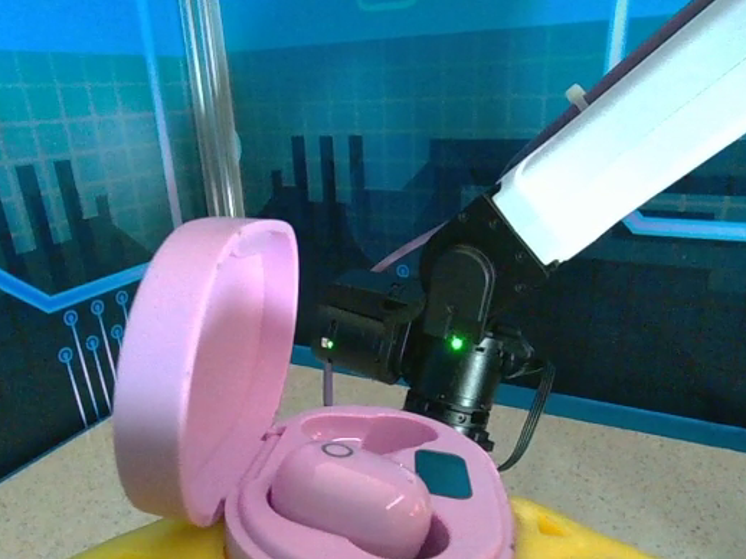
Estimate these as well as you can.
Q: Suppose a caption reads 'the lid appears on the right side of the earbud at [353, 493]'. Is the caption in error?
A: Yes
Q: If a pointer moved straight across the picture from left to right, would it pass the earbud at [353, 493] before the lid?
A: No
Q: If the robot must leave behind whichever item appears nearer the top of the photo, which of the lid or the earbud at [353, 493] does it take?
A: The earbud
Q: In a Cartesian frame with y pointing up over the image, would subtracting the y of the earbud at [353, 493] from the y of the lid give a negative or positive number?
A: Positive
